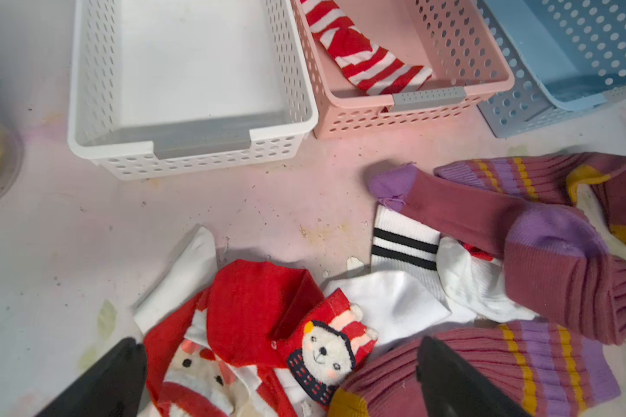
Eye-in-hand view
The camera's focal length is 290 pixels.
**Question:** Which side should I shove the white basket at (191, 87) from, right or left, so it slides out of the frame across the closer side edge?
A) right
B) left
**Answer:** A

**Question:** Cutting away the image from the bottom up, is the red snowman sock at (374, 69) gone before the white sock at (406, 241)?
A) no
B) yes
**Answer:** A

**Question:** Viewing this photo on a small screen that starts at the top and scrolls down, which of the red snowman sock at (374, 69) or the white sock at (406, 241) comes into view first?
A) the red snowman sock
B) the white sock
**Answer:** A

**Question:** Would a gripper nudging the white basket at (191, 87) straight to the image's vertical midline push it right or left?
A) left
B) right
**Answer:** B

